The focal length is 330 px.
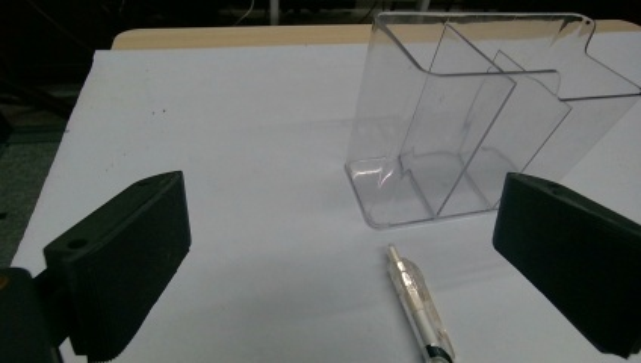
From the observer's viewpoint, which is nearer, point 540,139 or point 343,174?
point 540,139

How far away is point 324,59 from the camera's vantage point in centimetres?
33.7

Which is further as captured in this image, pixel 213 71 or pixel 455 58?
pixel 213 71

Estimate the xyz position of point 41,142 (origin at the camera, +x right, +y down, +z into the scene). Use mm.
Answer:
(-941, -131, 1097)

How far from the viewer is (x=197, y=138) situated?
23.9 centimetres

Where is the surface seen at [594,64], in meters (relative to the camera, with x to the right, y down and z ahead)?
(0.163, -0.070, 0.193)

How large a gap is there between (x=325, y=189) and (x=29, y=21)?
1.388m

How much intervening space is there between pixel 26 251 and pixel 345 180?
182mm

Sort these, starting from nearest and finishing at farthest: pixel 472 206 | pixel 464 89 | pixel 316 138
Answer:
1. pixel 464 89
2. pixel 472 206
3. pixel 316 138

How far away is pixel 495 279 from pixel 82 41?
143.8 centimetres

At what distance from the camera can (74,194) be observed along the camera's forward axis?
196 mm

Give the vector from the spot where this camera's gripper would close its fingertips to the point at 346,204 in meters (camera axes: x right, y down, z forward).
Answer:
(0.007, 0.013, 0.098)

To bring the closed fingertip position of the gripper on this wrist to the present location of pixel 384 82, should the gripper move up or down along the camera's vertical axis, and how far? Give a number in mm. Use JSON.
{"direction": "up", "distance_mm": 53}

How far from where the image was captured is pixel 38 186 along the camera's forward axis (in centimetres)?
97.6

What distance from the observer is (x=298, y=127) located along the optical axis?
25.8 centimetres

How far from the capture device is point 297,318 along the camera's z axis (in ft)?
0.522

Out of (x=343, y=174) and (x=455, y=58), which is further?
(x=343, y=174)

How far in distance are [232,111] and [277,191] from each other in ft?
0.305

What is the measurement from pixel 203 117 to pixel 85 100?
94 millimetres

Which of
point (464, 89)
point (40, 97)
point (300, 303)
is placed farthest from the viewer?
point (40, 97)

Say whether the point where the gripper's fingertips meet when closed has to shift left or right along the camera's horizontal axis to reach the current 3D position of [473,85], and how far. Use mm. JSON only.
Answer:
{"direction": "right", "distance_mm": 57}

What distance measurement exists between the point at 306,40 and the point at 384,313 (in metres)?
0.341

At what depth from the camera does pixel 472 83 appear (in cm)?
14.1

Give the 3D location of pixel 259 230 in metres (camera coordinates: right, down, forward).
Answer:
(-0.036, 0.028, 0.191)

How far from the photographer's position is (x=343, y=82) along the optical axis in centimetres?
31.0

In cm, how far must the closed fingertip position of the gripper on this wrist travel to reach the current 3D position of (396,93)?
7.1

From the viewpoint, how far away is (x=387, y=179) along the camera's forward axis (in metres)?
0.184
